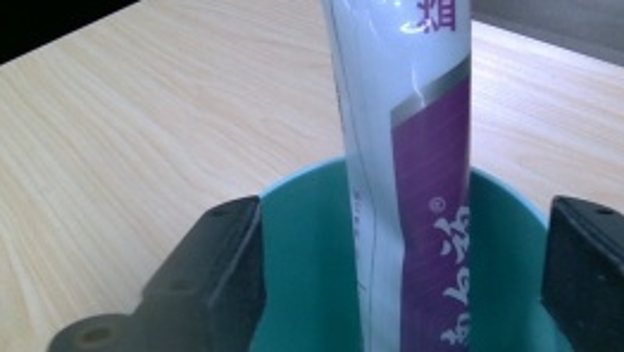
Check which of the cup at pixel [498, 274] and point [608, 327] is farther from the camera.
the cup at pixel [498, 274]
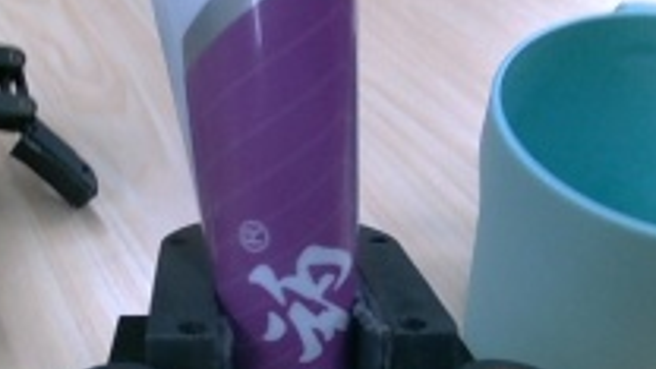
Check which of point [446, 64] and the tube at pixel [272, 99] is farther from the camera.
point [446, 64]
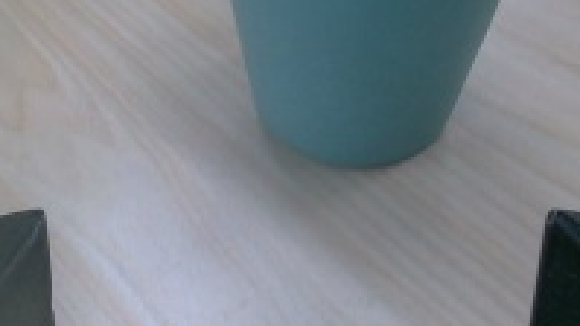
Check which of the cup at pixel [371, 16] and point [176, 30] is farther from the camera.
point [176, 30]
